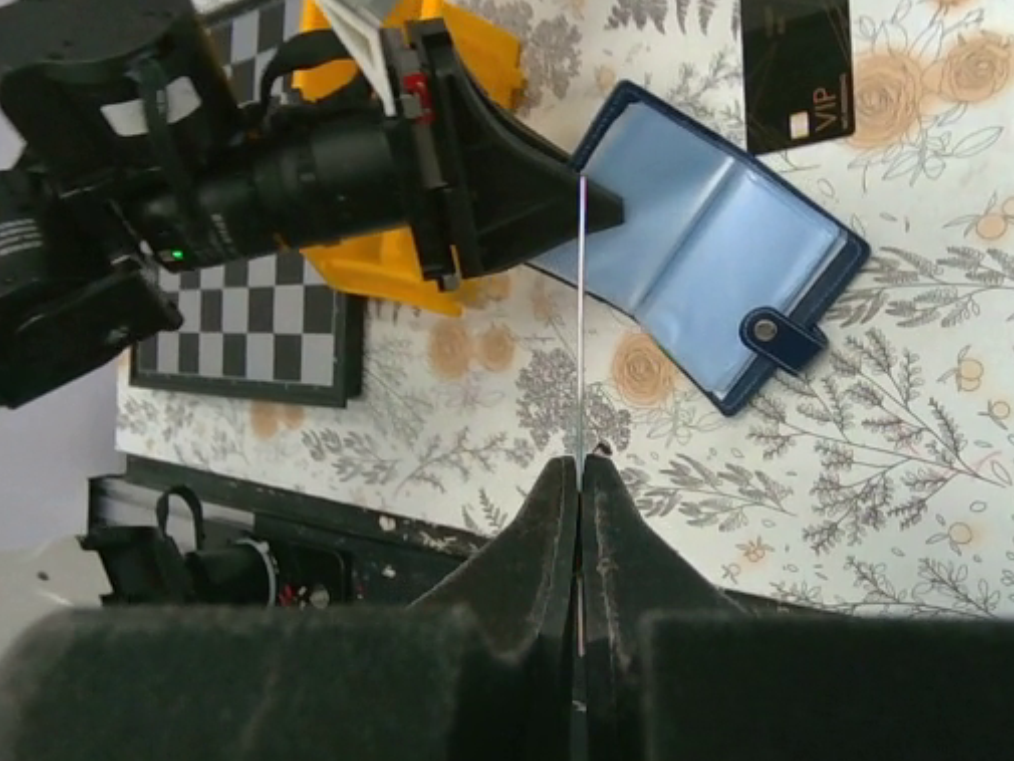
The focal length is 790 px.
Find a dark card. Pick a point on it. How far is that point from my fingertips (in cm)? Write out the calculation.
Where the fingertips would meet: at (581, 478), depth ≈ 14.9 cm
Dark card: at (796, 19), depth ≈ 37.6 cm
Ahead = object depth - fingertip depth = 37.6 - 14.9 = 22.7 cm
Right of the fingertips ≈ 10.1 cm
Down from the fingertips ≈ -19.0 cm
Total distance = √(ahead² + right² + down²) = √(22.7² + 10.1² + (-19.0)²) = 31.3 cm
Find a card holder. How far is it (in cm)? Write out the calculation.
Location: (723, 260)
Edge pixels: (572, 158), (821, 348)
Apparent size = √((821 - 572)² + (348 - 158)²) = 313 px
True size ≈ 14.6 cm
Distance from the camera = focal length · true size / apparent size = 790 · 14.6 / 313 = 36.8 cm
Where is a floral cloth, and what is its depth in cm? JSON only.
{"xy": [1004, 444], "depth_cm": 32.3}
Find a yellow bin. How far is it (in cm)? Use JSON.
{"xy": [376, 266], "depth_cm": 49.1}
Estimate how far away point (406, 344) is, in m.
0.532
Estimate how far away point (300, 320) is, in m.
0.567
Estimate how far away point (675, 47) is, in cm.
41.4
